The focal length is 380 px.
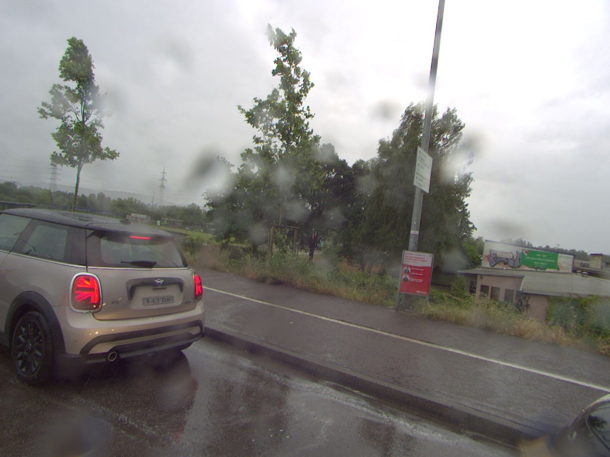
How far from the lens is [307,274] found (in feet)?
31.9

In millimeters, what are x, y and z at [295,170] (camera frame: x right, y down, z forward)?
(-308, -1827, 12414)

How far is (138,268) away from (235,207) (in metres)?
40.7

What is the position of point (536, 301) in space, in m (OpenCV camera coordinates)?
(10.30, 3.14, 16.70)

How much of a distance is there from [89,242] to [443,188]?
3478cm

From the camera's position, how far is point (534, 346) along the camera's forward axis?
247 inches

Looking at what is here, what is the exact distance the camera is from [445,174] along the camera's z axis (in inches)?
1362

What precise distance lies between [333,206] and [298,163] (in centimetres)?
3167

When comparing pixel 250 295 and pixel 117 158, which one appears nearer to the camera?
pixel 250 295

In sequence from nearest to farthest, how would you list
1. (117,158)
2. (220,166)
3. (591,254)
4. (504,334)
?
(504,334) < (117,158) < (220,166) < (591,254)

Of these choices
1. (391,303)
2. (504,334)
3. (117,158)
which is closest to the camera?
(504,334)

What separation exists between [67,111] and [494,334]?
1841 cm

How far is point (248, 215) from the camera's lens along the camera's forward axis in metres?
41.3

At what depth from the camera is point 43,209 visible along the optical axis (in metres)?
20.7

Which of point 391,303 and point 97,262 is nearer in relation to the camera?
point 97,262

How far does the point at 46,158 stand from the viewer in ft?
67.9

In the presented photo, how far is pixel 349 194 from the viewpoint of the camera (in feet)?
131

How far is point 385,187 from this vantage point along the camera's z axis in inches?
1295

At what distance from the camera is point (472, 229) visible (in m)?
52.2

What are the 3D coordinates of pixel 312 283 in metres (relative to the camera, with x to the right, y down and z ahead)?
(0.18, 1.27, 9.09)

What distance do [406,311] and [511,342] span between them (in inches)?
82.3

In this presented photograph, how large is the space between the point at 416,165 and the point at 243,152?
4.71 metres

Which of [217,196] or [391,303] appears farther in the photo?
[217,196]
